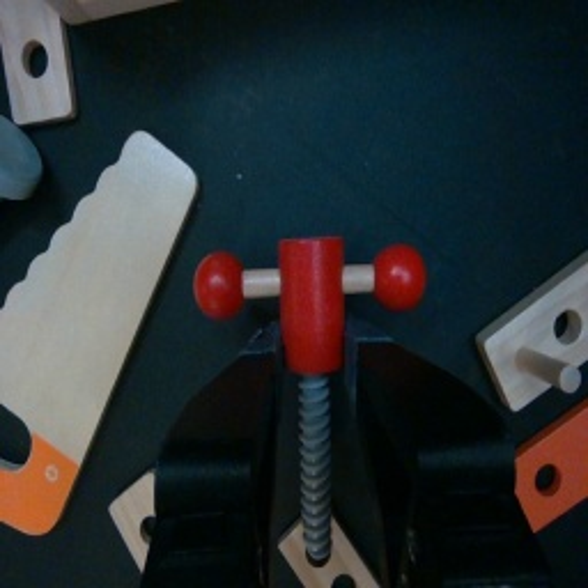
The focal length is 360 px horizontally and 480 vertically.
**depth of the spot at (336, 563)
Give it in millimetres. Just the number.**
167

**How far does the camera sit from the spot at (474, 377)? Give it in millimetres. Just the number.**
158

**Please estimate how far the spot at (354, 497) lies from the spot at (336, 563). Give it in millimetres. Just the number.**
25

**Camera-to-spot at (354, 497) range? Give it in millimetres. Just the number.**
168

**Please verify whether the lens is less than 80 mm from the spot at (295, 506).**
no

**depth of the spot at (522, 472)
Give it in millimetres. Just the number.**
159

**Distance, the spot at (460, 368) to the spot at (474, 377)? Give it in millimetres. Just the number.**
7

**For this image, determine the depth of the spot at (343, 478). Give it in millimetres. Just the number.**
167

